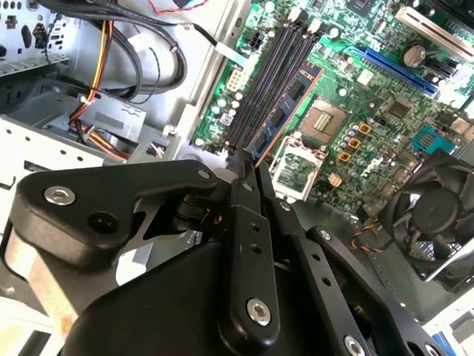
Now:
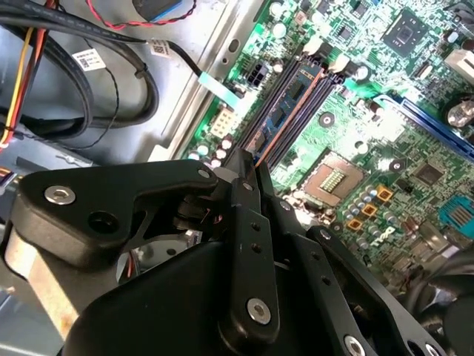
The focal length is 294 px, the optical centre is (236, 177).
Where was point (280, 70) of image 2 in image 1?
[273, 35]
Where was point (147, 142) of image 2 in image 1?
[179, 103]
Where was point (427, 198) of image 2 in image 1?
[401, 130]
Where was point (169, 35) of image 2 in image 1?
[193, 18]
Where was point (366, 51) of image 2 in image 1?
[335, 15]
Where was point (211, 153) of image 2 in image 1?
[228, 106]
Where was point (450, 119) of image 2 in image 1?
[407, 62]
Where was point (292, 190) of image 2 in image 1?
[291, 131]
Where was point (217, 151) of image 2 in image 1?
[232, 102]
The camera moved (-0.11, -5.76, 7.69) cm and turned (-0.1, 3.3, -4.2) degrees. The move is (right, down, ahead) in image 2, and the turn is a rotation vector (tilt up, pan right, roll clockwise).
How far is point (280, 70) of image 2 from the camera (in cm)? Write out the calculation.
Same point in image 1: (273, 35)
Lens distortion: small
Without the rotation = (273, 35) rotated by (0.1, -3.3, 4.2) degrees = (266, 38)
Disparity in y = 38 - 70 = -32 px
Pixels from centre = 38 - 177 = -139 px
Depth = (focal length × move down - pixels from centre × move ahead) / disparity = (294 × (-5.76) - (-139) × 7.69) / (-32) = (-1693.44 - (-1068.91)) / (-32) = -624.53 / (-32) = 19.5 cm
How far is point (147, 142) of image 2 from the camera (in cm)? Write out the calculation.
Same point in image 1: (179, 103)
Lens distortion: small
Without the rotation = (179, 103) rotated by (0.1, -3.3, 4.2) degrees = (167, 97)
Disparity in y = 97 - 142 = -45 px
Pixels from centre = 97 - 177 = -80 px
Depth = (focal length × move down - pixels from centre × move ahead) / disparity = (294 × (-5.76) - (-80) × 7.69) / (-45) = (-1693.44 - (-615.2)) / (-45) = -1078.24 / (-45) = 24.0 cm
